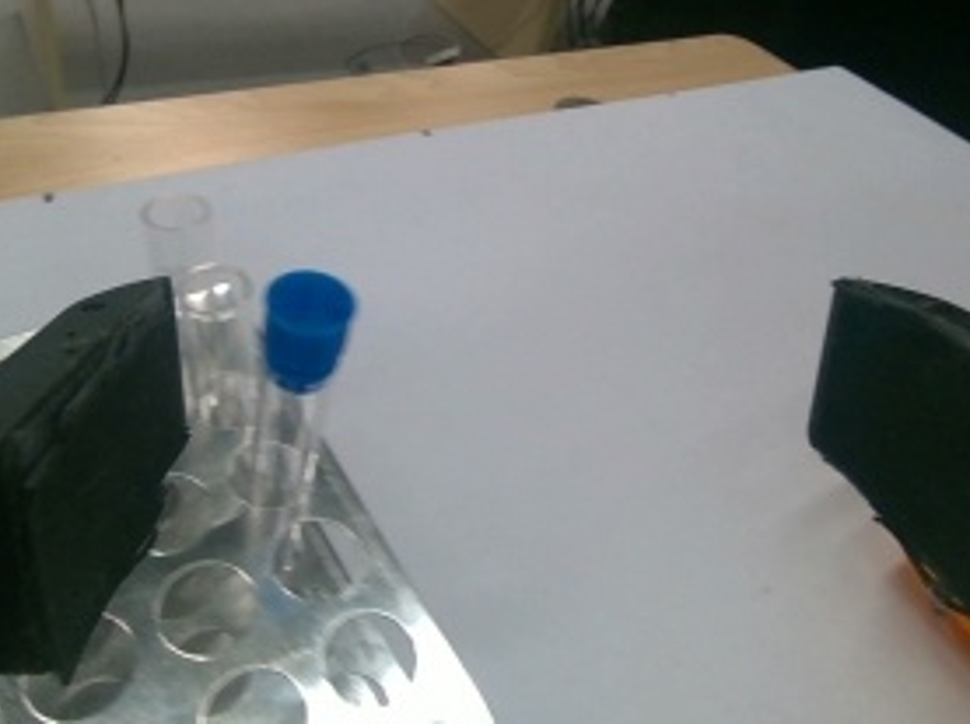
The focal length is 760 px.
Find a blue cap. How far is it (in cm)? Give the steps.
Position in the image: (309, 299)
Endpoints: (311, 271), (311, 389)
Span in pixels = 389 - 271 = 118 px
Physical span ≈ 2.1 cm
Depth = focal length · physical span / span in pixels = 760 · 2.1 / 118 = 13.5 cm
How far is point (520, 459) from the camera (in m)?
0.275
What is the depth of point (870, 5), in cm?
118.7
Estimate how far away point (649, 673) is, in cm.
22.6
